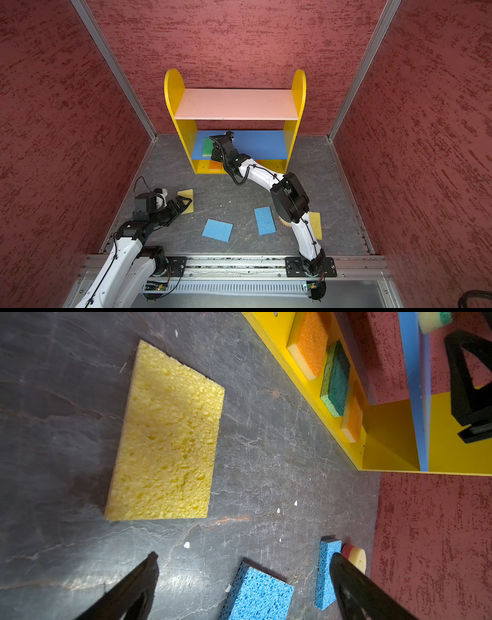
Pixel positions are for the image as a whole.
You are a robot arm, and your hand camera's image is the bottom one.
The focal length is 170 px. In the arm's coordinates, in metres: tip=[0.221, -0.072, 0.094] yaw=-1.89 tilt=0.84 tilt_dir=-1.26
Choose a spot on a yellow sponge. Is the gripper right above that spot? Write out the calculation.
Yellow sponge: pixel (168, 437)
Going straight down, the gripper lands at: (178, 523)
Offset right in the image ≈ -0.014 m
Offset up in the image ≈ 0.070 m
Image right, in the arm's axes = (cos(yaw), sin(yaw)) = (cos(-1.89), sin(-1.89)) = (-0.314, -0.949)
Image up, in the arm's axes = (-sin(yaw), cos(yaw)) = (0.949, -0.314)
Move = offset right · image right + offset up · image up = -0.014 · (-0.314, -0.949) + 0.070 · (0.949, -0.314) = (0.071, -0.009) m
Goal = tip + move = (0.221, -0.072) + (0.071, -0.009) = (0.292, -0.081) m
Length of the move = √(0.071² + (-0.009)²) = 0.072 m
Lined up (within 0.02 m)? 0.072 ≥ 0.02, so no
